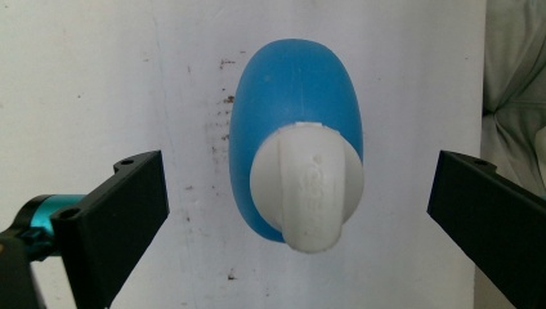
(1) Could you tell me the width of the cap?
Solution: 3.3 cm
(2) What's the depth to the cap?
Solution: 7.1 cm
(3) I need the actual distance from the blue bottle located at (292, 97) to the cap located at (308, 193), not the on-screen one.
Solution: 3.8 cm
